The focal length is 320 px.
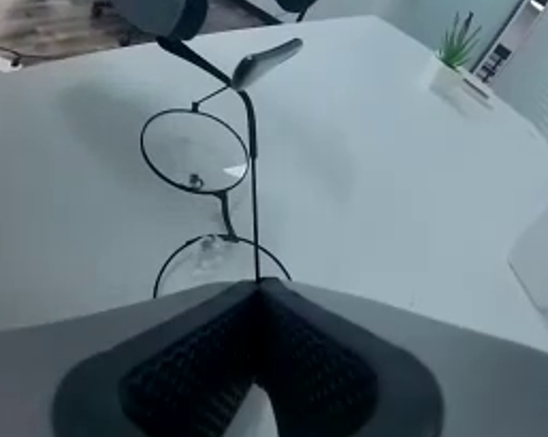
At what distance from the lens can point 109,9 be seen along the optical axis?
170.1 cm

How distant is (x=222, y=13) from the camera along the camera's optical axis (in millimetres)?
2454

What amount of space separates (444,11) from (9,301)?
2861mm

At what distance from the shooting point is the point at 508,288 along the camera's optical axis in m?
0.207

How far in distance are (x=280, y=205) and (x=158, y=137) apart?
0.242ft

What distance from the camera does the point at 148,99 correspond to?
174 mm

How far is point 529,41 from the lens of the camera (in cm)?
116.4

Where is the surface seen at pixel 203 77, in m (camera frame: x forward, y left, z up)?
(0.211, 0.051, 0.099)

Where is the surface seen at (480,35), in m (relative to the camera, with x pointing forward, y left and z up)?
(1.982, -1.647, 1.309)

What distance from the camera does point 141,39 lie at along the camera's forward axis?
163.4cm

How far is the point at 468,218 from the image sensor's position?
0.246m

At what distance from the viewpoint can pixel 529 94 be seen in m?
0.955

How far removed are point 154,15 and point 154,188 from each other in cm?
8.6

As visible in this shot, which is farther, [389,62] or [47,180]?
[389,62]

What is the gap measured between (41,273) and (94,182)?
0.152 ft

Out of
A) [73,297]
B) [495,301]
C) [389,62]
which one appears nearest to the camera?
[73,297]

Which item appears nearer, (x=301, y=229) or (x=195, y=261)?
(x=195, y=261)
